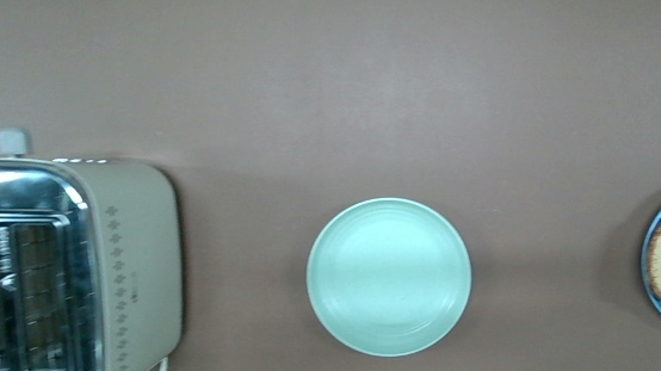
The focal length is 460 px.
**Splitting the photo down the middle, which half would be wrong to throw away if the toaster is needed, right or left?**
left

**Panning which way, right or left, would bring the toaster through the centre of the view before it exits?**
left

